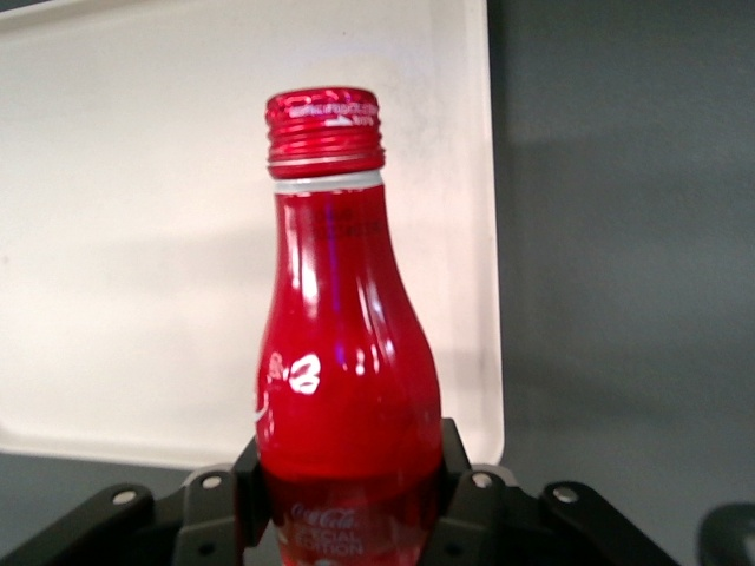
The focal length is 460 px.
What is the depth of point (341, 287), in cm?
10.5
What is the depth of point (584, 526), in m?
0.09
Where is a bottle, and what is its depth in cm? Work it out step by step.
Position in the image: (347, 418)
Opposite edges: (266, 330), (419, 324)
Size in pixels = √((419 − 266)² + (330 − 324)²) = 153 px
True size ≈ 3.8 cm
Distance = focal length × true size ÷ size in pixels = 460 × 3.8 ÷ 153 = 11.4 cm
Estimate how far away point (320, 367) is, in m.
0.10
